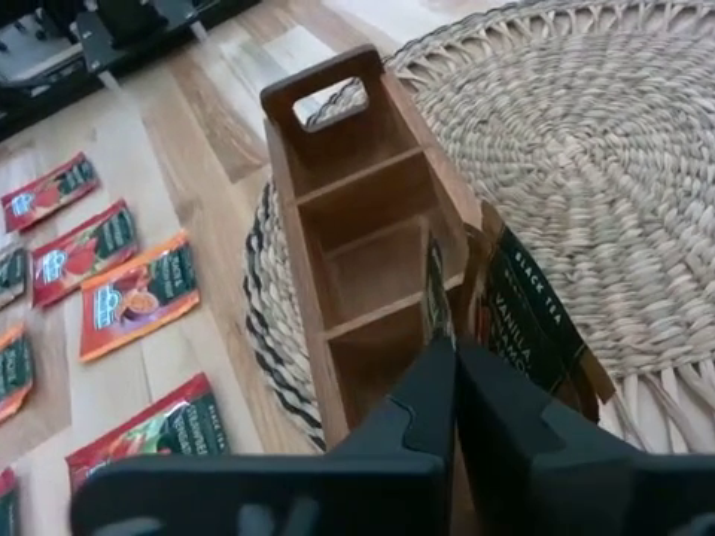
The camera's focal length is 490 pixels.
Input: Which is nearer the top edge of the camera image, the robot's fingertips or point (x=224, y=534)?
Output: the robot's fingertips
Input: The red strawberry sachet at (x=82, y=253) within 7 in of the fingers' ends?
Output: no
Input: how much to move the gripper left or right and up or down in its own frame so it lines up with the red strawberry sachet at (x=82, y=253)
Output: 9.2 in to the left / 1.9 in down
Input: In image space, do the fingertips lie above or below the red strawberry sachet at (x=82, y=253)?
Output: below
